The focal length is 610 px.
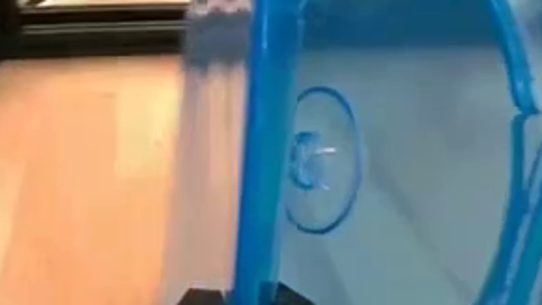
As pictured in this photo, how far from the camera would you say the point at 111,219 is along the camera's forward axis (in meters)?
0.271

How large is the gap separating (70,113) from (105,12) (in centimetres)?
14.4

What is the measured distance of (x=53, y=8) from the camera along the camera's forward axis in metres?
0.472

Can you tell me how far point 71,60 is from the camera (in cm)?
44.2

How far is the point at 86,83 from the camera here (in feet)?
1.340

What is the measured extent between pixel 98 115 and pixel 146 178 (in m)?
0.083

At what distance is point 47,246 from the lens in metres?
0.251

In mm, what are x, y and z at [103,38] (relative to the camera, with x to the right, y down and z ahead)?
(-125, -85, 447)

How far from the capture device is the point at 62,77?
0.413m

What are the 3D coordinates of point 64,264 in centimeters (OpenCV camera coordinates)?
(-8.6, 4.6, 24.1)

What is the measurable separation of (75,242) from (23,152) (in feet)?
0.305

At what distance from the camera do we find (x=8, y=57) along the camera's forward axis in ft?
1.427

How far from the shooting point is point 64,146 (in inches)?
12.91

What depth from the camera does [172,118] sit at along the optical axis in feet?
1.200

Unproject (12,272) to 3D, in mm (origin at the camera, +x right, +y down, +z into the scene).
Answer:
(-106, 49, 234)
